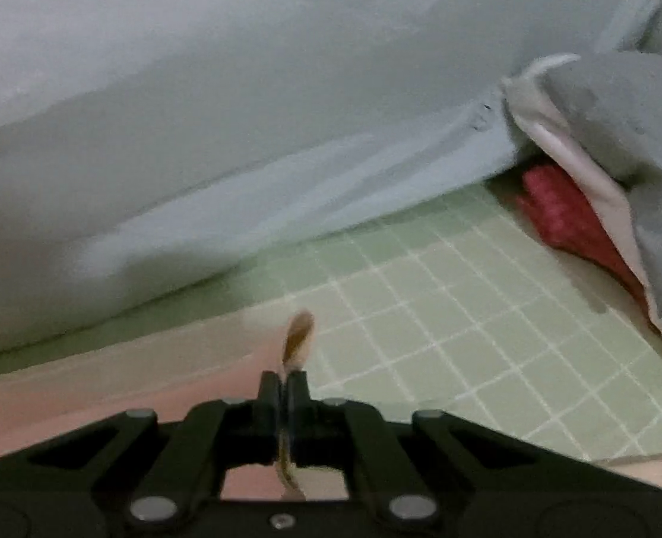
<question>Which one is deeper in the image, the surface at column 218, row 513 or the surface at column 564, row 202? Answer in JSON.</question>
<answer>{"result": "surface at column 564, row 202"}</answer>
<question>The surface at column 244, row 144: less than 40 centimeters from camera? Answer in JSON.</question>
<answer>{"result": true}</answer>
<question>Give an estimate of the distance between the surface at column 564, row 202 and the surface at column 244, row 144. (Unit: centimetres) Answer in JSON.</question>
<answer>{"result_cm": 27.8}</answer>
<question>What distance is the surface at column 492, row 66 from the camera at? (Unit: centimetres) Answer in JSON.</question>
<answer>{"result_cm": 33.8}</answer>
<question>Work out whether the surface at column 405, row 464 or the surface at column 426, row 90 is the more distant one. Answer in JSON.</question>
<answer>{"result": "surface at column 426, row 90"}</answer>
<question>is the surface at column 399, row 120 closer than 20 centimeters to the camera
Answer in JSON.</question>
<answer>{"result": false}</answer>
